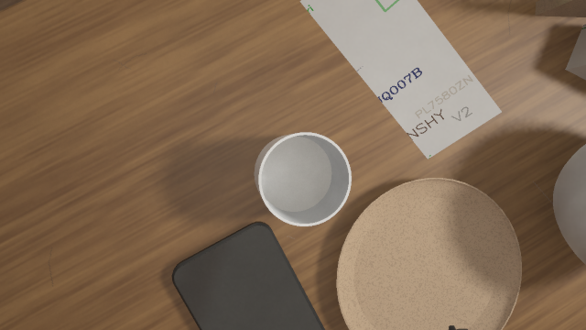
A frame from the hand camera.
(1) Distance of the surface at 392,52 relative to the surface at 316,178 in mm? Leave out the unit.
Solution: 100
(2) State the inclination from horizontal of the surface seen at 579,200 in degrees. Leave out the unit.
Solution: 82
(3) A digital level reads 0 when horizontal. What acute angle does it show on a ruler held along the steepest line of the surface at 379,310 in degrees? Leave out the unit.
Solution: 0
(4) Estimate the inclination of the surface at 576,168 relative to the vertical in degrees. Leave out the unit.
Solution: 18
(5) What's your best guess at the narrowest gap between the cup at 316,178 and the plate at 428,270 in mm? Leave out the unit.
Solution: 26
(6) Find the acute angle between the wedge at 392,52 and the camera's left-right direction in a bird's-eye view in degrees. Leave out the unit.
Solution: 49
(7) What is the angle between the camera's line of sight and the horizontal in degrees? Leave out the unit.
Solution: 81
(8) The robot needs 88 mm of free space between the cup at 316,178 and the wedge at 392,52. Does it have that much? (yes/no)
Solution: No.
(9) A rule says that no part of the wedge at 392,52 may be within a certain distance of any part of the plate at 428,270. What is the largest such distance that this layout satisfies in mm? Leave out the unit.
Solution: 16
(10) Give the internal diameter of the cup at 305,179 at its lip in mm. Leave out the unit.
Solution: 51
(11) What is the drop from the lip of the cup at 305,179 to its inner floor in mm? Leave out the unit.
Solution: 42
